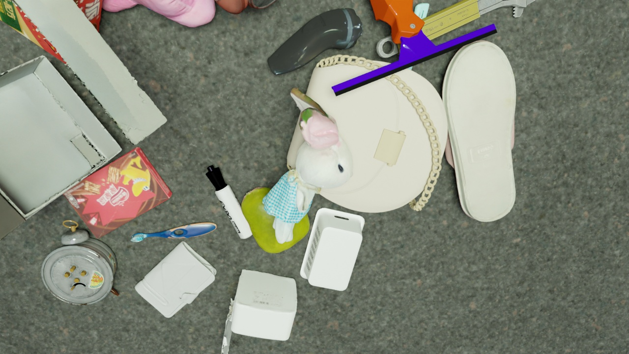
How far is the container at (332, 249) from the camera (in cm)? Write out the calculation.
Edge pixels: (343, 212), (322, 287)
True size across the line of sight ≈ 12.6 cm
Apparent size = √((343 − 322)² + (287 − 212)²) = 78 px
Focal length ≈ 450 px
Depth = focal length × true size / apparent size = 450 × 12.6 / 78 = 72.7 cm
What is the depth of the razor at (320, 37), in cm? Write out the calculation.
Edge pixels: (267, 61), (361, 22)
True size across the line of sight ≈ 14.3 cm
Apparent size = √((361 − 267)² + (61 − 22)²) = 102 px
Depth = focal length × true size / apparent size = 450 × 14.3 / 102 = 63.1 cm
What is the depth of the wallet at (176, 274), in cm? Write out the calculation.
Edge pixels: (151, 305), (201, 256)
True size across the line of sight ≈ 11.3 cm
Apparent size = √((201 − 151)² + (305 − 256)²) = 70 px
Depth = focal length × true size / apparent size = 450 × 11.3 / 70 = 72.6 cm
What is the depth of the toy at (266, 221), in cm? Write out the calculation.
Edge pixels: (245, 195), (304, 237)
True size across the line of sight ≈ 11.3 cm
Apparent size = √((304 − 245)² + (237 − 195)²) = 72 px
Depth = focal length × true size / apparent size = 450 × 11.3 / 72 = 70.6 cm
